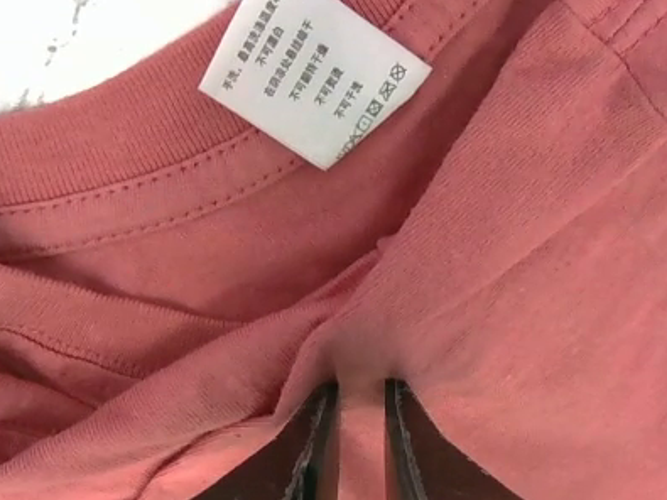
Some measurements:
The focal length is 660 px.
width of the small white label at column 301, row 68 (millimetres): 31
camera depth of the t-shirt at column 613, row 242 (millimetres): 144
